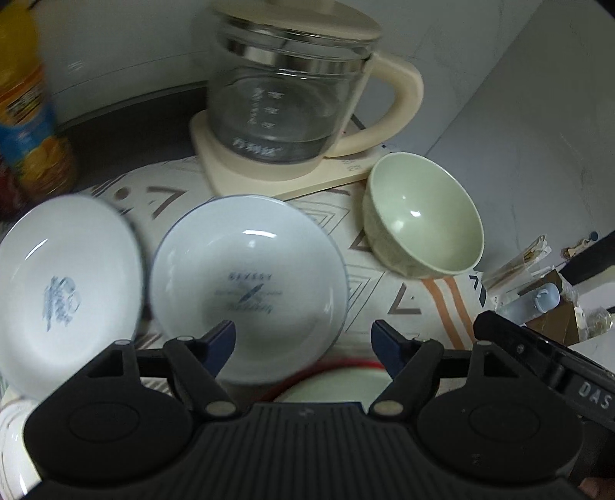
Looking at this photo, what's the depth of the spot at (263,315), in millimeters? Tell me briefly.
The distance between the lens and the spot at (263,315) is 261 mm.
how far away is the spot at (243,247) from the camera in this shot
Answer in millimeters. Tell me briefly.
The camera is separated from the spot at (243,247) by 278 mm.
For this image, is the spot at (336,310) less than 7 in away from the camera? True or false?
false
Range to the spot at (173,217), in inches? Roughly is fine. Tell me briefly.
The spot at (173,217) appears at a camera distance of 11 in.
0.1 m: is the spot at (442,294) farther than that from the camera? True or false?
true
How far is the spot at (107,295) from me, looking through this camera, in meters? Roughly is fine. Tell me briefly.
The z-distance from the camera to the spot at (107,295) is 0.22 m.
